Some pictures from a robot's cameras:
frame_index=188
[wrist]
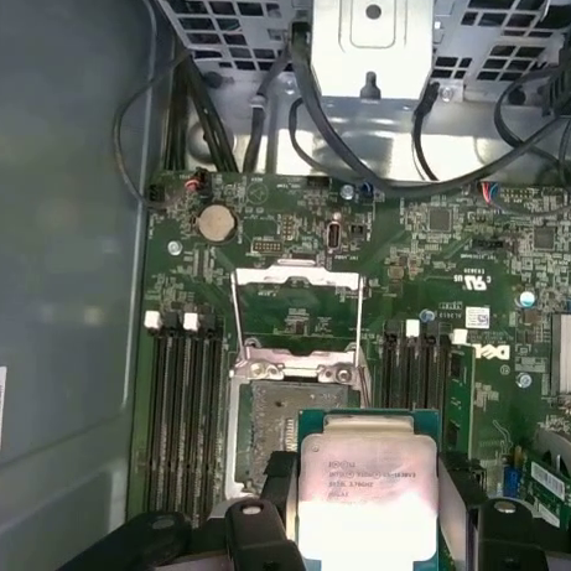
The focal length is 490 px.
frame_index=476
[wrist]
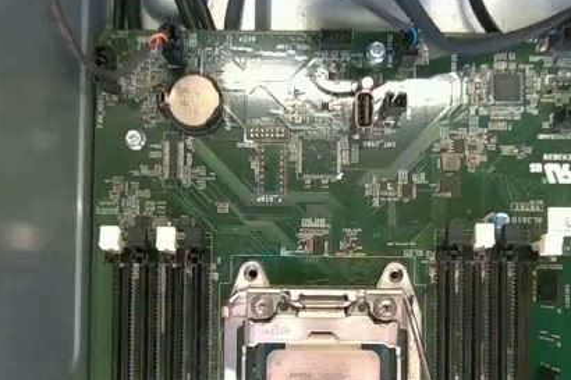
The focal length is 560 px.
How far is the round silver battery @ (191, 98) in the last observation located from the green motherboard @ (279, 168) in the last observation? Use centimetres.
4.3 centimetres
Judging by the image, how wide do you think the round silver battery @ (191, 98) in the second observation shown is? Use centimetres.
2.3 centimetres
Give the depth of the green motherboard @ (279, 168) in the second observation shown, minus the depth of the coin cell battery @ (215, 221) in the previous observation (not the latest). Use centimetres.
-5.2 centimetres
